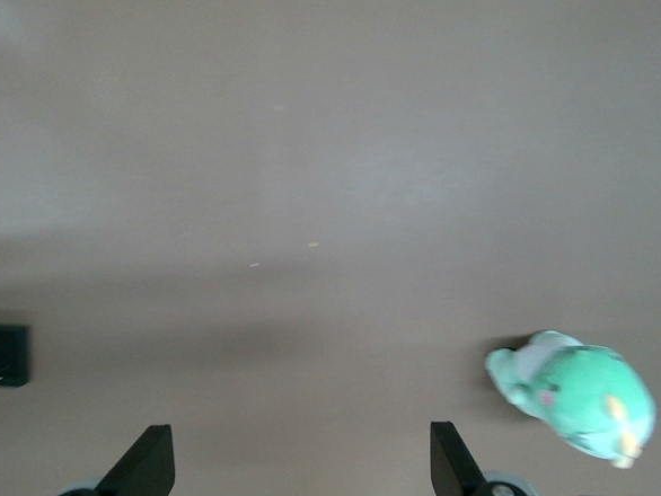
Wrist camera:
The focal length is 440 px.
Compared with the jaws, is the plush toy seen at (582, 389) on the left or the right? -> right
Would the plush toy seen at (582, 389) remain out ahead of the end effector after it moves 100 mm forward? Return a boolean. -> True
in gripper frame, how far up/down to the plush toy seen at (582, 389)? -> Down by 84 mm
